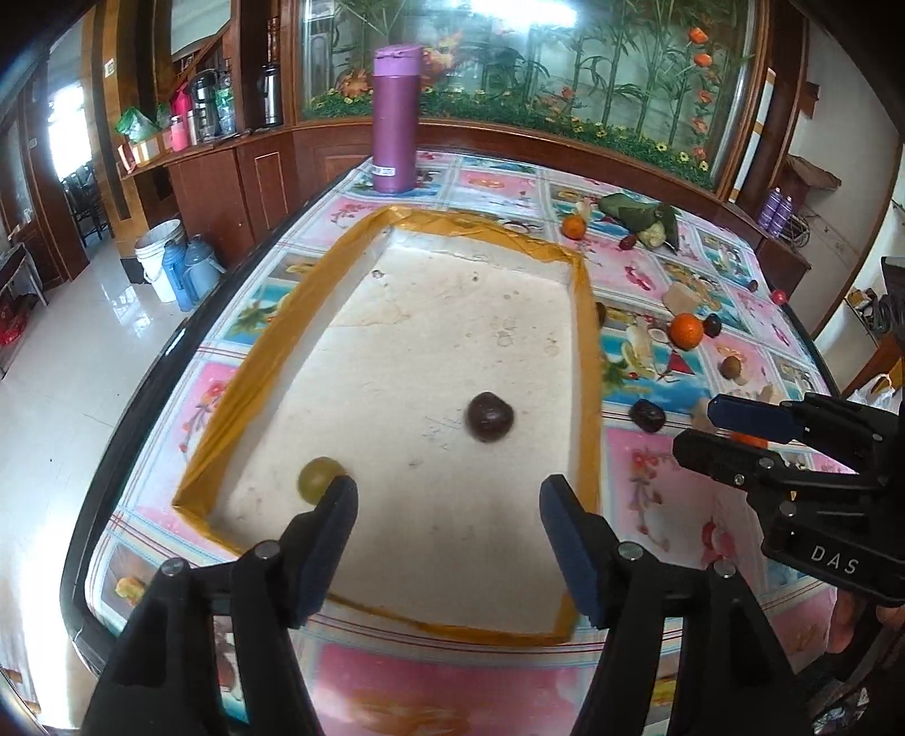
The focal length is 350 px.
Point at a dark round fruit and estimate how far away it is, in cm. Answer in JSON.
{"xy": [490, 416], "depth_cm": 18.5}
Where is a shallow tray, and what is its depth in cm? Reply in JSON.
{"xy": [586, 363], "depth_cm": 21.0}
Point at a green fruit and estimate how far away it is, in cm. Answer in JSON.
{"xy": [318, 479], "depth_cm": 15.7}
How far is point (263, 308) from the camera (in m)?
0.25
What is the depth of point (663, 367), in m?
0.26
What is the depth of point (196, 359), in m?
0.22
